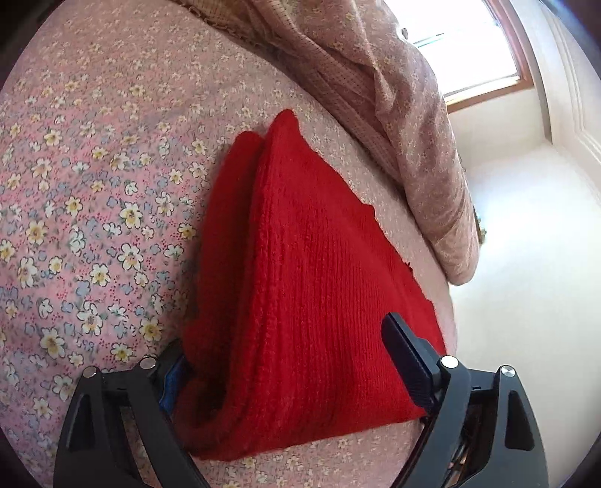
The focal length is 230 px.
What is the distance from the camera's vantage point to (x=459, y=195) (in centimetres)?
42.6

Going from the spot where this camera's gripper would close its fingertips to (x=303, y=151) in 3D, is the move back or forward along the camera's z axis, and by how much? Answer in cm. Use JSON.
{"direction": "forward", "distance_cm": 4.8}

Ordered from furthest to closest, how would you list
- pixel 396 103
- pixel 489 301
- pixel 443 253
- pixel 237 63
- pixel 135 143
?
pixel 489 301
pixel 443 253
pixel 396 103
pixel 237 63
pixel 135 143

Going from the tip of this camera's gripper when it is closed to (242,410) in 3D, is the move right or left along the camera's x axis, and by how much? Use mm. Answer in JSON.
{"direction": "left", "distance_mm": 21}

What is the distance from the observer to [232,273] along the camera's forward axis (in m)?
0.107

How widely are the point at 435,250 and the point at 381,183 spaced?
36.7 centimetres

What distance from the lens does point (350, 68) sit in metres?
0.214

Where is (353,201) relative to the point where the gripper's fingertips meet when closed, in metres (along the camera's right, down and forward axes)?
(0.056, -0.088, 0.102)

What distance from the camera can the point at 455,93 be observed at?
1627 millimetres

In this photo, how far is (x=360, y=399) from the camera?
11.0 cm

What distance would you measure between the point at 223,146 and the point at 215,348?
126 millimetres

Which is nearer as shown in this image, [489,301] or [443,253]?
[443,253]

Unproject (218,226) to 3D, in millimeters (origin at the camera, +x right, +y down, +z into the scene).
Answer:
(-43, -13, 117)

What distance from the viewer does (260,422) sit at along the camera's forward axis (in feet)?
0.232

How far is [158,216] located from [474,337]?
1967 millimetres

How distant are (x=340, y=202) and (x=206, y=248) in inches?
5.38

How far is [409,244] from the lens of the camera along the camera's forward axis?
16.66 inches

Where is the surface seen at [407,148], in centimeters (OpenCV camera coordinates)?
(17.0, -16.4, 31.0)

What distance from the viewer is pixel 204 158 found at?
0.127 m

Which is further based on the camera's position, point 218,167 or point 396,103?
point 396,103

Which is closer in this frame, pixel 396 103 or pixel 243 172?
pixel 243 172

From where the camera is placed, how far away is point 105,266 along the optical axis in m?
0.071

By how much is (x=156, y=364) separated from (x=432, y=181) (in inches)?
18.49

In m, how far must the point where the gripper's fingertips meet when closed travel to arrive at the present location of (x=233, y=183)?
0.086

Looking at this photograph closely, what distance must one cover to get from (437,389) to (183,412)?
0.108m

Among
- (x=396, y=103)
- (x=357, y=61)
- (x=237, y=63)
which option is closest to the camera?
(x=237, y=63)

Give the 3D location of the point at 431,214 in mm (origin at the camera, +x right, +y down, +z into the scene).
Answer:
(300, -84, 464)
